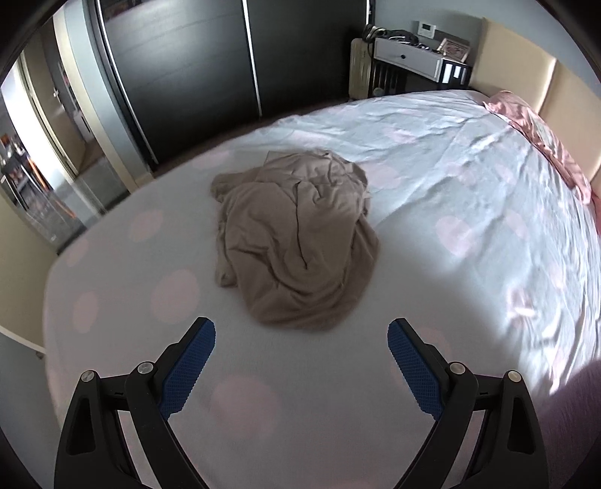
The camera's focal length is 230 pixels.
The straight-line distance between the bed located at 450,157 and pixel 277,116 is 1.272 meters.
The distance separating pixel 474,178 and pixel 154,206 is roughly 0.571 meters.
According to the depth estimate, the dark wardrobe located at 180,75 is 0.801 meters from the camera.
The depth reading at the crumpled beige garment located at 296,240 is 0.240 meters.
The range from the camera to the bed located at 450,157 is 0.360 meters.
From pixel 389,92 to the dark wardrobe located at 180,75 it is 1.299 meters.
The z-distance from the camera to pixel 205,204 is 0.304 meters.
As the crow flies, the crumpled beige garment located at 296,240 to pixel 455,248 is 0.207 meters.
